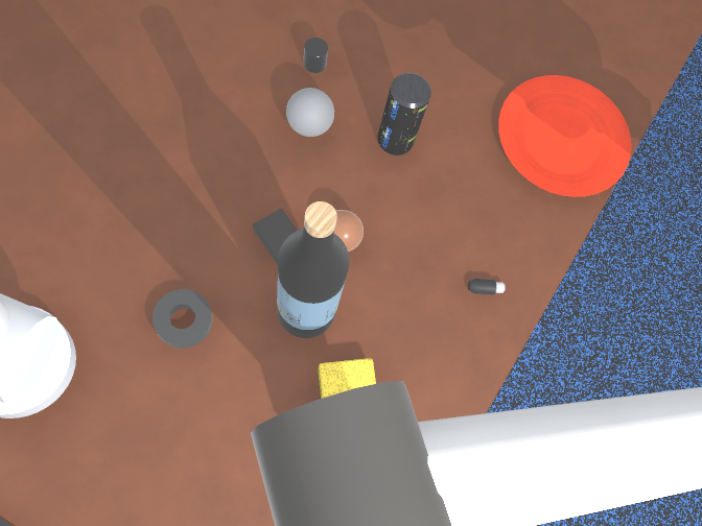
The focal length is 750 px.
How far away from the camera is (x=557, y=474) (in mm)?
321

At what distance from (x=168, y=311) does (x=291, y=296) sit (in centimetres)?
19.9

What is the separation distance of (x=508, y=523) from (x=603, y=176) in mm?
852

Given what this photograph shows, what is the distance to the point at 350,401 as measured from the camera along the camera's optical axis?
0.287m

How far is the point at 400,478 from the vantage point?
0.924 ft

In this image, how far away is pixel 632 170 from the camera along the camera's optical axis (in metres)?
1.808

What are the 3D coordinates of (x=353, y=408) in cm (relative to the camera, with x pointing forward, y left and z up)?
(28.6, -0.1, -5.6)

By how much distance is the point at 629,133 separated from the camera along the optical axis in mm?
1101

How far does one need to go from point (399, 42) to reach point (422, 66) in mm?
53

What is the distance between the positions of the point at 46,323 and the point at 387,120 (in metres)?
0.490

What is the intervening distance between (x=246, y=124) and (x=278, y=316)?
0.945 feet

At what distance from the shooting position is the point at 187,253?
986 mm

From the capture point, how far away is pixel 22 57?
106.1 centimetres

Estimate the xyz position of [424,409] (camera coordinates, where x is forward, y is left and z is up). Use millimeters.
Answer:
(944, -94, -187)

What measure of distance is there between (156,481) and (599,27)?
94.7cm

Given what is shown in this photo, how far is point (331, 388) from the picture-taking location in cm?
90.7

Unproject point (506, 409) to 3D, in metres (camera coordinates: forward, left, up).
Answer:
(1.567, -0.330, -0.312)

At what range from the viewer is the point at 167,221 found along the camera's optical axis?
998 mm
